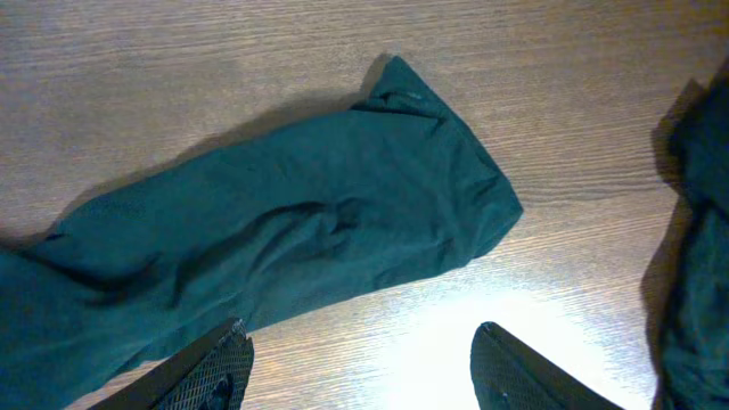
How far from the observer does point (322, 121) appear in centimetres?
28.4

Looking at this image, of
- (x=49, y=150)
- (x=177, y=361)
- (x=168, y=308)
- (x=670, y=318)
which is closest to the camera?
(x=177, y=361)

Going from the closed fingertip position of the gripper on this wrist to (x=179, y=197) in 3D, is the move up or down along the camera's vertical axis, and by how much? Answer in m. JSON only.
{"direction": "up", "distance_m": 0.039}

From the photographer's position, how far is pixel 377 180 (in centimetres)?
28.8

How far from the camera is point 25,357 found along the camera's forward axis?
0.231 metres

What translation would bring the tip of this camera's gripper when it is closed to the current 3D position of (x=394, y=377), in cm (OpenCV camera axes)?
(2.7, 10.4, 19.9)

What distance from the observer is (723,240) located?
1.053ft

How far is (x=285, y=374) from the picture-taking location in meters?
0.284

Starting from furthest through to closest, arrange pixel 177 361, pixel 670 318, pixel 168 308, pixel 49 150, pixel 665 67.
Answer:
pixel 665 67 → pixel 670 318 → pixel 49 150 → pixel 168 308 → pixel 177 361

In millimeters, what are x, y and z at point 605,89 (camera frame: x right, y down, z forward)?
(229, -107, 344)

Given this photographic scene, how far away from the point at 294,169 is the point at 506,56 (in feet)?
0.718

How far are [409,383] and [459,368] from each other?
0.141 ft

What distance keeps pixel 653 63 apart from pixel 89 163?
0.508 meters

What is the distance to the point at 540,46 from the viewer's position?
1.117 ft

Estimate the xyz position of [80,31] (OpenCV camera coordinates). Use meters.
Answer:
(-0.225, -0.138, 0.294)

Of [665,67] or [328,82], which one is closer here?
[328,82]

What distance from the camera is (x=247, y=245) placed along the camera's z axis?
0.899ft

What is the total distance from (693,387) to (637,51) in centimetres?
30.6

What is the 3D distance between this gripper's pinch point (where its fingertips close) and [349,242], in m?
0.185

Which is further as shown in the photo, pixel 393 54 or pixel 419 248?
pixel 393 54

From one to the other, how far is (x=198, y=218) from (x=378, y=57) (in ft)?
0.655

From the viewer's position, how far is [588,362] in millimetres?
314

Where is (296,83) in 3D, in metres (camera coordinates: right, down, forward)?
(-0.054, -0.101, 0.310)

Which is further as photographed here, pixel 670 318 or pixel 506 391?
pixel 670 318

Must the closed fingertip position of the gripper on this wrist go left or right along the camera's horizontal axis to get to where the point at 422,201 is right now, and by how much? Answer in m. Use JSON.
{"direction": "right", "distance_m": 0.047}

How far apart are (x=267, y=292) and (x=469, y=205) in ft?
0.548

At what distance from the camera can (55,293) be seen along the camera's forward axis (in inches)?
9.35
